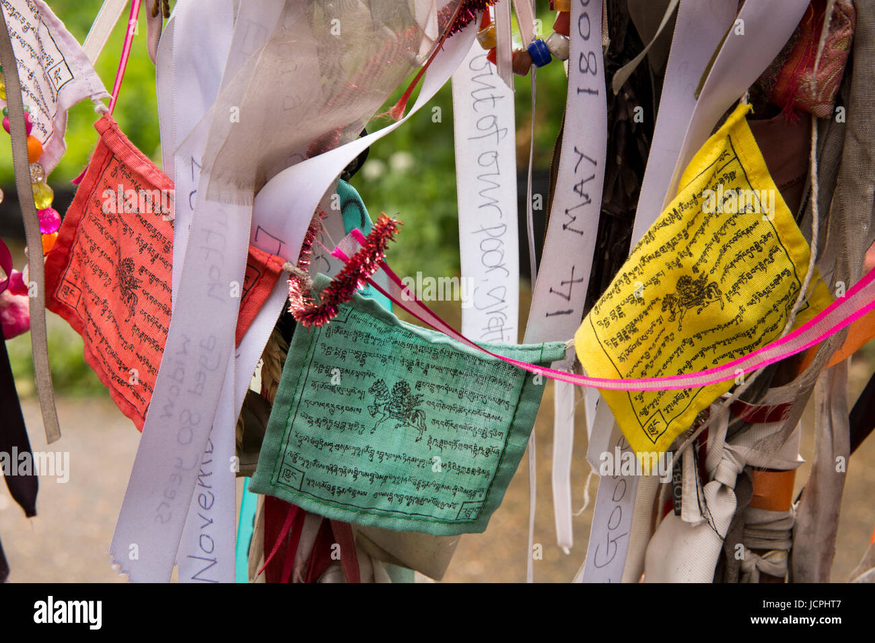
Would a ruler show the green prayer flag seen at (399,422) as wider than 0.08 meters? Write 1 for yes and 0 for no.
1

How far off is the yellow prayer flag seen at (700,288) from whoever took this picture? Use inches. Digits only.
17.4

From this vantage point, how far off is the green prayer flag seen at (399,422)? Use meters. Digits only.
0.462

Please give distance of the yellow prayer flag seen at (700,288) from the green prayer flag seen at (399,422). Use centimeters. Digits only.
12.8

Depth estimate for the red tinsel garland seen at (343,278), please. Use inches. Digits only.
17.1

